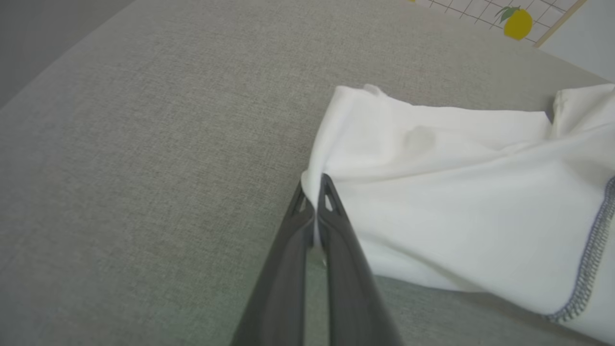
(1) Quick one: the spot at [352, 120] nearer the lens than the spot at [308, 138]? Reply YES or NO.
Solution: YES
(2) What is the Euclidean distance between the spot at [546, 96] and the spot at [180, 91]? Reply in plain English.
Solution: Around 34.5 centimeters, point to point.
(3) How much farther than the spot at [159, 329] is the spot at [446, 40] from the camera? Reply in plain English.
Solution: Approximately 14.1 centimeters.
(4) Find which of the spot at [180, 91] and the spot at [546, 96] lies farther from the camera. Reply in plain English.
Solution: The more distant is the spot at [546, 96].
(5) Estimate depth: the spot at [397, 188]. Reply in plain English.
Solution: It's roughly 14.2 centimeters from the lens.
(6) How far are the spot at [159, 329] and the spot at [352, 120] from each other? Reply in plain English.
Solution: It's about 15.2 centimeters.
